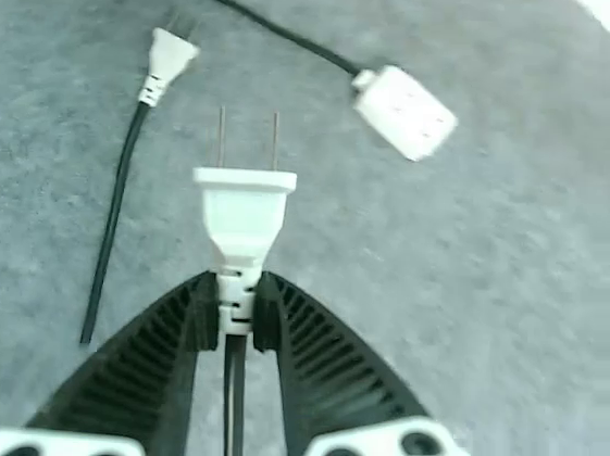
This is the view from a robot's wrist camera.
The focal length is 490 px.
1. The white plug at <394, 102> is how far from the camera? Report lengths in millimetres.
279 mm
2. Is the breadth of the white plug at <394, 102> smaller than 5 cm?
Yes
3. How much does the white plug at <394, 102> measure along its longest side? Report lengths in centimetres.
6.1 cm
